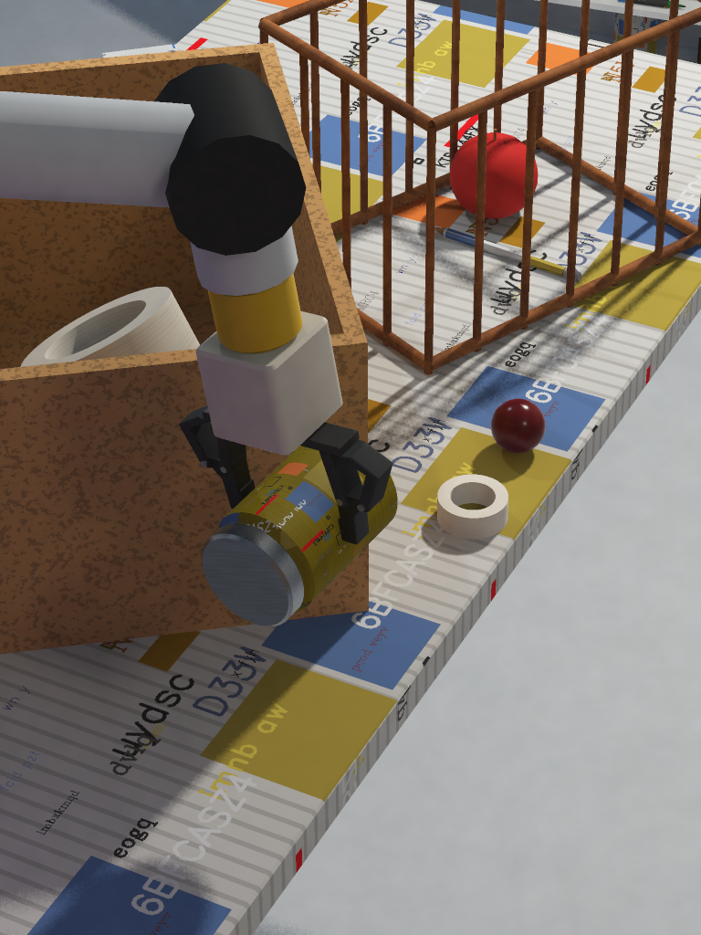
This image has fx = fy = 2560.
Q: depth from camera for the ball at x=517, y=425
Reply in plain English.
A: That's 1.84 m.
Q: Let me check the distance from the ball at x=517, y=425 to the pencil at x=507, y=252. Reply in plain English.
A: Just about 0.27 m.
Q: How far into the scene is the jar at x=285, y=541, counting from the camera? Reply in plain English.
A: It's 1.48 m away.
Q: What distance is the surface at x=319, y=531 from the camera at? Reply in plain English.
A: I'd say 1.49 m.
